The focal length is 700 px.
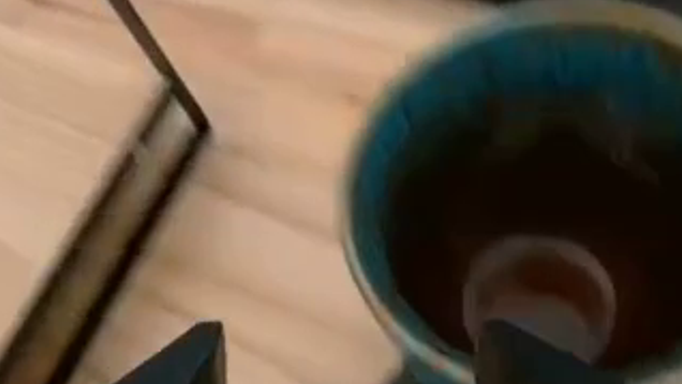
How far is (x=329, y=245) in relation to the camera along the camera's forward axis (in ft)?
0.980

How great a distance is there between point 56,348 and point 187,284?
61 millimetres

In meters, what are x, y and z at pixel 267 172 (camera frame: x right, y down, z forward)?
(-0.035, -0.009, 0.323)

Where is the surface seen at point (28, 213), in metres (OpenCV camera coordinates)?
(-0.131, 0.009, 0.285)

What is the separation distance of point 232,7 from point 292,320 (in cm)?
17.9

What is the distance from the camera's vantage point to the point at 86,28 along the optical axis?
34.0cm

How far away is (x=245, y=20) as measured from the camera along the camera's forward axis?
0.368m

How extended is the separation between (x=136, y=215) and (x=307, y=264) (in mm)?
77

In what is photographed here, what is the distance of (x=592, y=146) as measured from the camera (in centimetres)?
20.2

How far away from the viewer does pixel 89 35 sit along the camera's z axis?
336 mm

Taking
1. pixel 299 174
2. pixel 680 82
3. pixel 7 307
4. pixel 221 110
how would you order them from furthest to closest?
pixel 221 110, pixel 299 174, pixel 7 307, pixel 680 82

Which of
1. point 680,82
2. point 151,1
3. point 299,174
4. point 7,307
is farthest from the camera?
point 151,1

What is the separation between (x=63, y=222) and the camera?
27.8 cm

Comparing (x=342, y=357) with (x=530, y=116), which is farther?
(x=342, y=357)

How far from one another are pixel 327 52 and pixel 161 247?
0.406ft

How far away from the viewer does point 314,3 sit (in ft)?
1.191

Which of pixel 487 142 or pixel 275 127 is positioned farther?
pixel 275 127

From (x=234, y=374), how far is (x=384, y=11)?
0.188 meters

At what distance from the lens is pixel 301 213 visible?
12.14 inches

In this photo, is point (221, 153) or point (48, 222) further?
point (221, 153)

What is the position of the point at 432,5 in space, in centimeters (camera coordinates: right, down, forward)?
(4.3, -8.9, 34.4)

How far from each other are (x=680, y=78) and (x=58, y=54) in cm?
27.2

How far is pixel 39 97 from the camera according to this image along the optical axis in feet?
1.042
